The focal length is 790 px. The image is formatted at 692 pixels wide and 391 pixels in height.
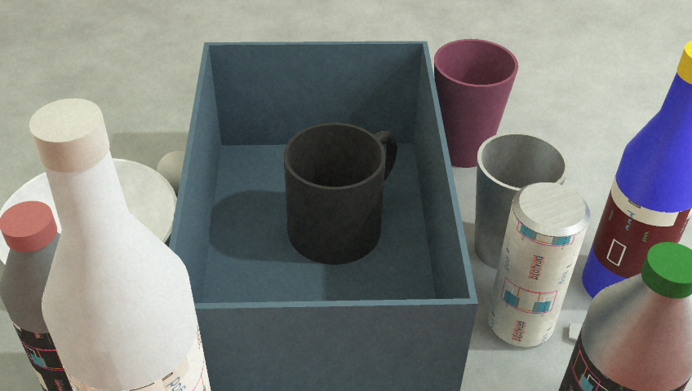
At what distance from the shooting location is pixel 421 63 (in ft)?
2.364

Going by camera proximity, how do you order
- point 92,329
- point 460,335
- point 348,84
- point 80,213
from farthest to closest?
point 348,84
point 460,335
point 92,329
point 80,213

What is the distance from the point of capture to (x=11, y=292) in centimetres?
48.0

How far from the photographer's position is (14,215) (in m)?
0.466

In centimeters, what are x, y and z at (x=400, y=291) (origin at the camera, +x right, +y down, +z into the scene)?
(4.5, 7.9, 65.4)

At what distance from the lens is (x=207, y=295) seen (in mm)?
648

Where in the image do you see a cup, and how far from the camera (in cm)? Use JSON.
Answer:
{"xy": [470, 102], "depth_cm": 70.4}

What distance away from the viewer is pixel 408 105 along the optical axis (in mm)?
758

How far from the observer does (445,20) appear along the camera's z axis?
0.964 meters

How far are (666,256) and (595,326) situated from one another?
2.43 inches

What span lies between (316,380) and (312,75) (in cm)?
30.0

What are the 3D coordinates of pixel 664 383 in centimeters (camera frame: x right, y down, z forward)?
(18.3, 10.8, 45.4)

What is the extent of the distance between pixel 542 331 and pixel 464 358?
0.094 metres

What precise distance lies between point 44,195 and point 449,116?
1.217ft

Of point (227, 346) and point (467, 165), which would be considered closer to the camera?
point (227, 346)

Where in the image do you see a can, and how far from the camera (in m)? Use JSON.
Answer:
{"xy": [536, 262], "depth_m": 0.547}

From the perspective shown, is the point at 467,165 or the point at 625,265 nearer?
the point at 625,265

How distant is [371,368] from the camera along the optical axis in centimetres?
54.3

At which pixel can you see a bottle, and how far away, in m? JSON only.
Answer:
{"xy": [110, 270], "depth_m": 0.376}

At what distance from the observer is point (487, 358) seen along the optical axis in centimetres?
61.1
